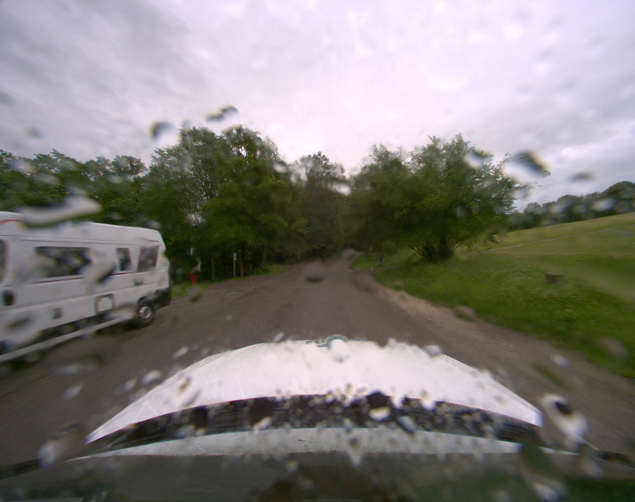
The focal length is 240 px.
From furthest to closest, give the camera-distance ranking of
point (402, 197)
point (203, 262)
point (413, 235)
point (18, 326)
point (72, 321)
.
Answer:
point (203, 262)
point (402, 197)
point (413, 235)
point (72, 321)
point (18, 326)

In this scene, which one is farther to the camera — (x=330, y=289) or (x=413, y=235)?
(x=413, y=235)

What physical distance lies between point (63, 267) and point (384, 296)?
824cm

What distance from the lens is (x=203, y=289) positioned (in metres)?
13.2

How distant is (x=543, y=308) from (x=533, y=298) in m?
0.74

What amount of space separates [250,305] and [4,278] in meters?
4.69

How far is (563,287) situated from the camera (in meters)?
5.23

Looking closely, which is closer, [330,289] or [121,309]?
[121,309]

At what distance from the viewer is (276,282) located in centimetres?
1293

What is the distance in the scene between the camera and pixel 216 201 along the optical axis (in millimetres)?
18006

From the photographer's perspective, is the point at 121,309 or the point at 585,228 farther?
the point at 585,228

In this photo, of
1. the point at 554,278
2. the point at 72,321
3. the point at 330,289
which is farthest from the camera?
the point at 330,289

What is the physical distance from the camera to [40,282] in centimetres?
370

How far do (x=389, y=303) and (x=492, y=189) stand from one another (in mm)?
7302

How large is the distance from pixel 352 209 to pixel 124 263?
12.1 m

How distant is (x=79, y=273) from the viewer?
4.28 meters

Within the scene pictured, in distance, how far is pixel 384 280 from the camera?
12.5 metres

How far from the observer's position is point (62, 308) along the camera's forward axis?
3.94 m

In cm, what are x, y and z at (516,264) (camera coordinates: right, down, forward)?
(619, 48, 754)

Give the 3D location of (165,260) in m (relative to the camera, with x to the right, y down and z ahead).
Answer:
(-4.33, 0.31, 6.58)

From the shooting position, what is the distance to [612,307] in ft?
14.0

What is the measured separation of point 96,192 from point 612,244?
40823mm

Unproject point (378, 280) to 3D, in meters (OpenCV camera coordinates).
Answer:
(3.10, 1.64, 12.93)
